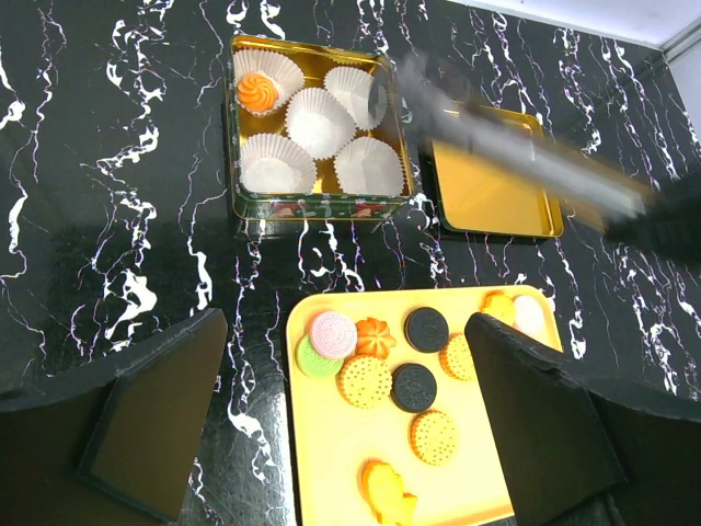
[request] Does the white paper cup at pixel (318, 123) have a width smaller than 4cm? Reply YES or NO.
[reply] NO
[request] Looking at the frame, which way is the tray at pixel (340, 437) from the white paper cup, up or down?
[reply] down
